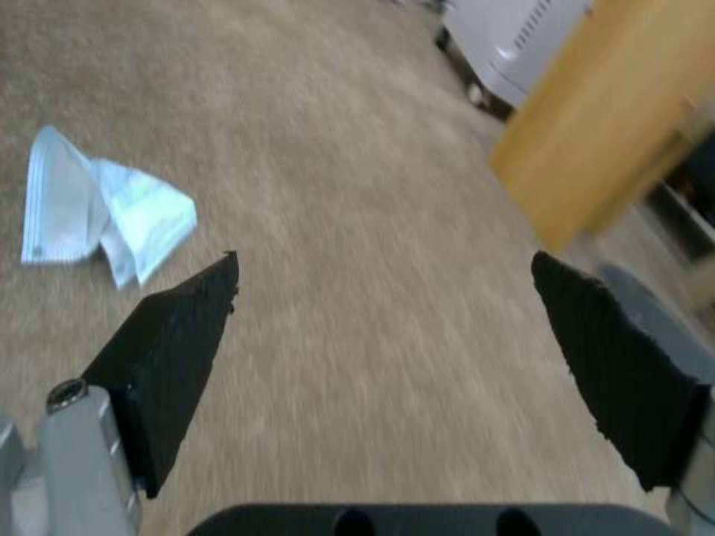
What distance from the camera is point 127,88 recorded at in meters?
0.43

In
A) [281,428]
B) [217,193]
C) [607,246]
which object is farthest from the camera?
[607,246]

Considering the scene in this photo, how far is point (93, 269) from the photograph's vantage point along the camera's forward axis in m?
0.30

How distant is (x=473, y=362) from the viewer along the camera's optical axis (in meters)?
0.47

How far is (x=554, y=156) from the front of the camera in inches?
30.37

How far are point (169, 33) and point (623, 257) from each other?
44.49 inches

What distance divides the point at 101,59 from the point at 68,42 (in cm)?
3.5

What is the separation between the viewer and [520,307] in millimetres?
603

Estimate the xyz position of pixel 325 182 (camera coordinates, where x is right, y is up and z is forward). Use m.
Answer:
(-0.048, 0.094, 0.526)

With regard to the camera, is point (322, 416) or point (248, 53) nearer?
point (322, 416)

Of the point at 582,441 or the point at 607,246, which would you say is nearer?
the point at 582,441

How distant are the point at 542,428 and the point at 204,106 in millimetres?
544

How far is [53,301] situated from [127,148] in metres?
0.16

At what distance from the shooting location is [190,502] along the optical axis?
0.25 m

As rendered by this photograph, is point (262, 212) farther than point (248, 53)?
No

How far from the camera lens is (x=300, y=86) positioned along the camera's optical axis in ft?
2.08

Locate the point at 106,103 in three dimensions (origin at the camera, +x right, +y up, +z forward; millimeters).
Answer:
(-283, 139, 402)

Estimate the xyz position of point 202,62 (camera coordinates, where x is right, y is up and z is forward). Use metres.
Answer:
(-0.228, 0.227, 0.526)

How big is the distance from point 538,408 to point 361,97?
1.764 ft

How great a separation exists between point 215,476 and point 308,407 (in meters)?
0.09

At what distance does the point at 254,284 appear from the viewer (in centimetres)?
36.9

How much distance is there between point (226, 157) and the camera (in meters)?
0.45

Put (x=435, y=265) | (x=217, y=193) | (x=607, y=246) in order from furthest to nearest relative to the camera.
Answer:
(x=607, y=246)
(x=435, y=265)
(x=217, y=193)
